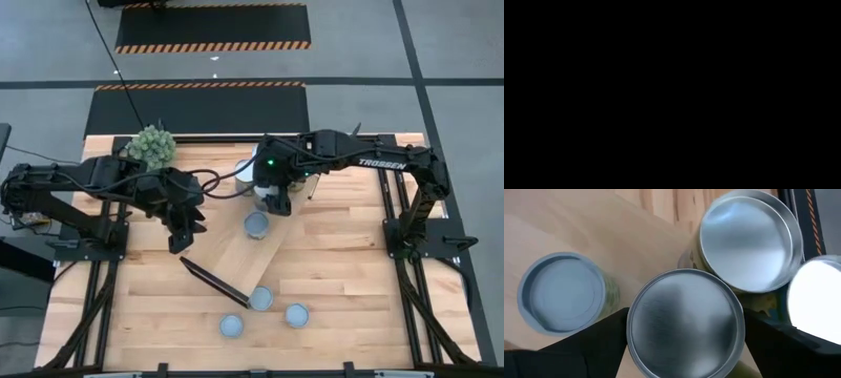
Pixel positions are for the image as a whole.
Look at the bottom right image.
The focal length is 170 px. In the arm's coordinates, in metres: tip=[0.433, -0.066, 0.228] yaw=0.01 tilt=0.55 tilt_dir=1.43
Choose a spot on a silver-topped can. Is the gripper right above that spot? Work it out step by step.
Silver-topped can: at (685, 323)
Spot straight below the gripper: (686, 313)
Offset right in the image ≈ -0.003 m
Offset up in the image ≈ -0.006 m
Image right, in the arm's axes = (cos(yaw), sin(yaw)) = (cos(0.01), sin(0.01)) = (1.000, 0.010)
Image up, in the arm's axes = (-sin(yaw), cos(yaw)) = (-0.010, 1.000)
Move = offset right × image right + offset up × image up = -0.003 × (1.000, 0.010) + (-0.006) × (-0.010, 1.000) = (-0.003, -0.006) m
New position = tip + move = (0.433, -0.066) + (-0.003, -0.006) = (0.430, -0.072) m
Length of the move = √((-0.003)² + (-0.006)²) = 0.007 m
Lined up (within 0.02 m)? 0.007 < 0.02, so yes
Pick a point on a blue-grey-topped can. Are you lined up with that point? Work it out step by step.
Blue-grey-topped can: at (561, 293)
Spot straight below the gripper: (686, 313)
Offset right in the image ≈ -0.096 m
Offset up in the image ≈ 0.016 m
Image right, in the arm's axes = (cos(yaw), sin(yaw)) = (cos(0.01), sin(0.01)) = (1.000, 0.010)
Image up, in the arm's axes = (-sin(yaw), cos(yaw)) = (-0.010, 1.000)
Move = offset right × image right + offset up × image up = -0.096 × (1.000, 0.010) + 0.016 × (-0.010, 1.000) = (-0.096, 0.015) m
New position = tip + move = (0.433, -0.066) + (-0.096, 0.015) = (0.337, -0.051) m
Length of the move = √((-0.096)² + 0.015²) = 0.097 m
Lined up (within 0.02 m)? 0.097 ≥ 0.02, so no
